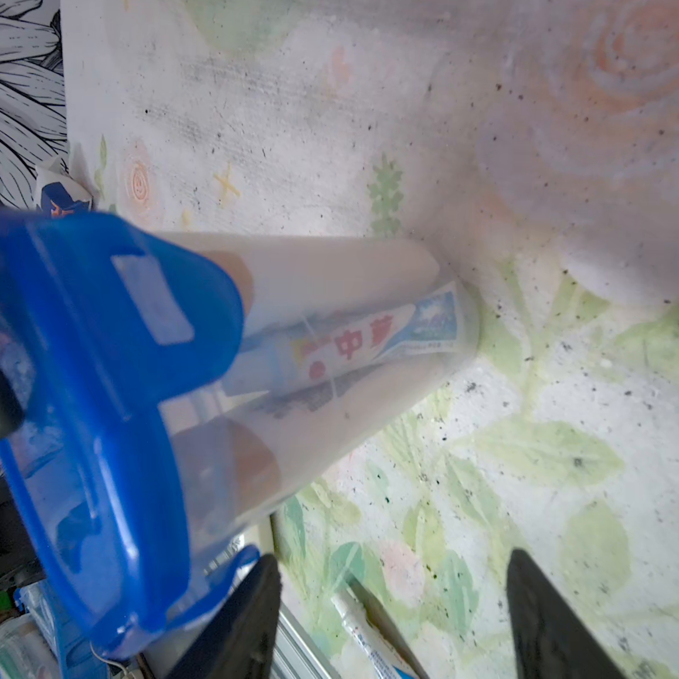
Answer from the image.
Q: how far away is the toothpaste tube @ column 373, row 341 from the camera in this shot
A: about 123 millimeters
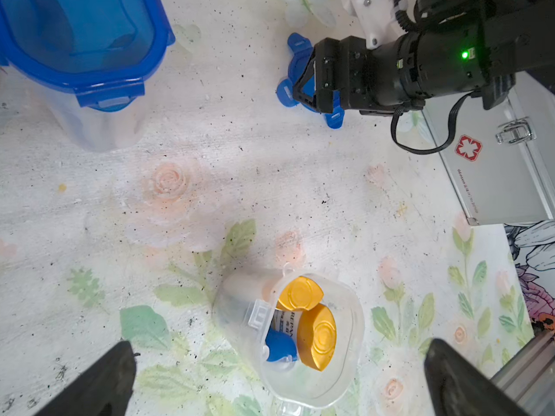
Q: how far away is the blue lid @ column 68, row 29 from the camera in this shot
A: about 150 millimeters
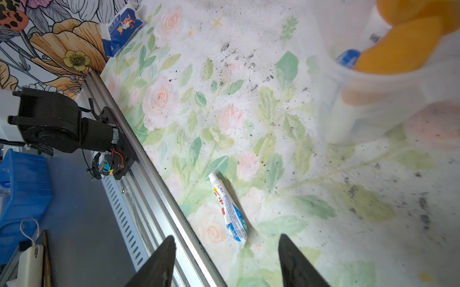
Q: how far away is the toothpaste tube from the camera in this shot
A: about 216 millimeters
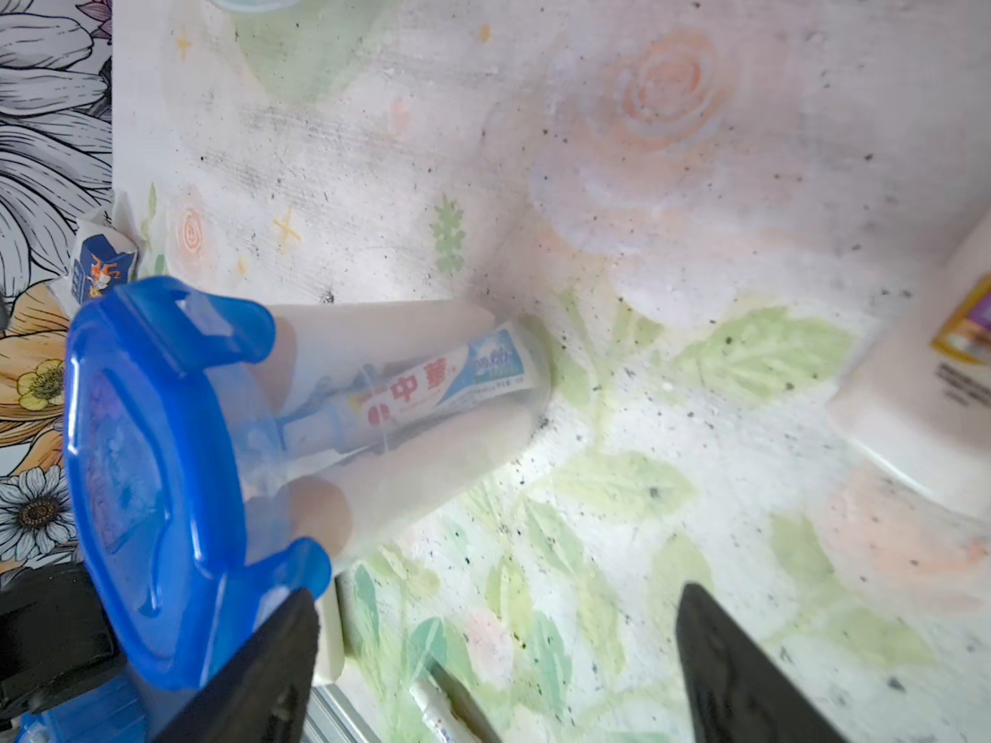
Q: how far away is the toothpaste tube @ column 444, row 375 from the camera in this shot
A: about 176 millimeters
